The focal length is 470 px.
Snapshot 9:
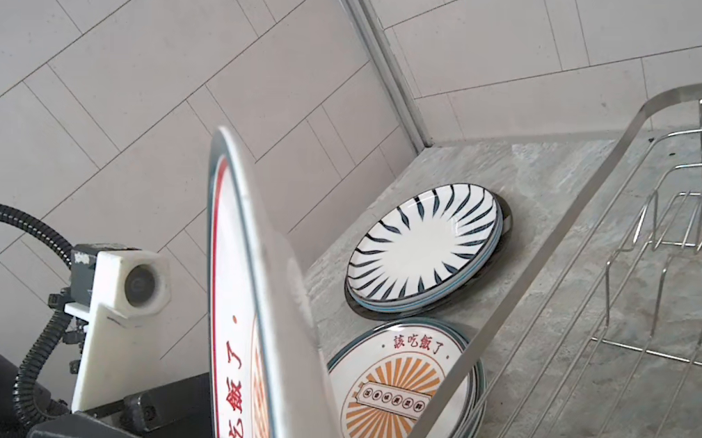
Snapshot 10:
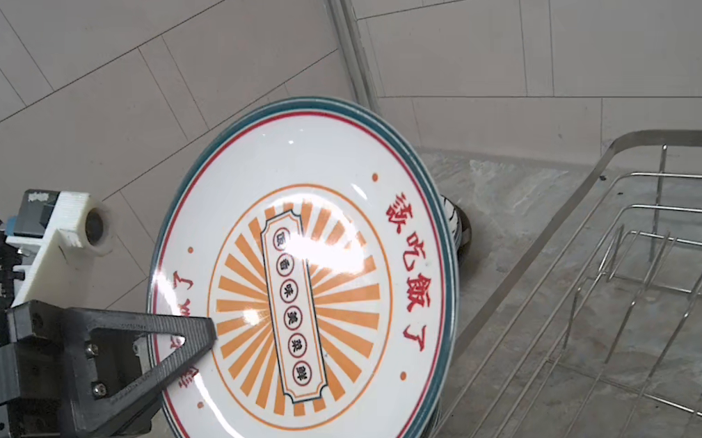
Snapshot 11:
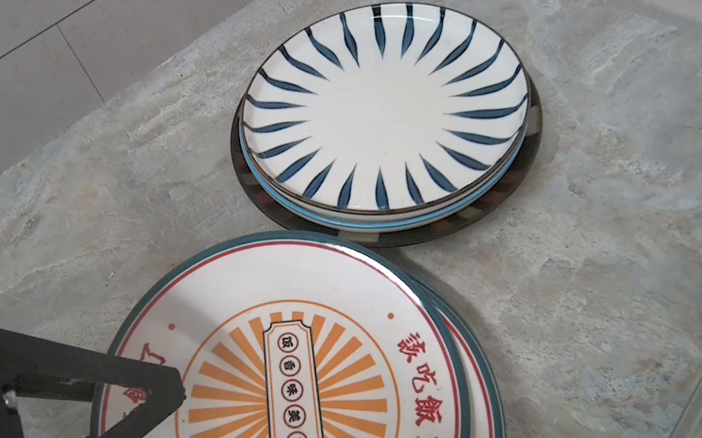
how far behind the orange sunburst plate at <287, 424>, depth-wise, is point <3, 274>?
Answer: 0.123 meters
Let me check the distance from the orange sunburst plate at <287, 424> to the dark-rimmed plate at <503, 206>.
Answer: 0.205 meters
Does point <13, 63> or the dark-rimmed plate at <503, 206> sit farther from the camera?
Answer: point <13, 63>
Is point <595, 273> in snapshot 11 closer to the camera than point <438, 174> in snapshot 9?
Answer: yes
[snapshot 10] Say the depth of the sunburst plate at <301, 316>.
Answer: 0.220 meters
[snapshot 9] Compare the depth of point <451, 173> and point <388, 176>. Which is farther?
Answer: point <388, 176>
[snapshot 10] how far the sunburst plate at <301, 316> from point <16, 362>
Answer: 0.136 meters
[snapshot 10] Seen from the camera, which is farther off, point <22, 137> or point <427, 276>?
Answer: point <22, 137>
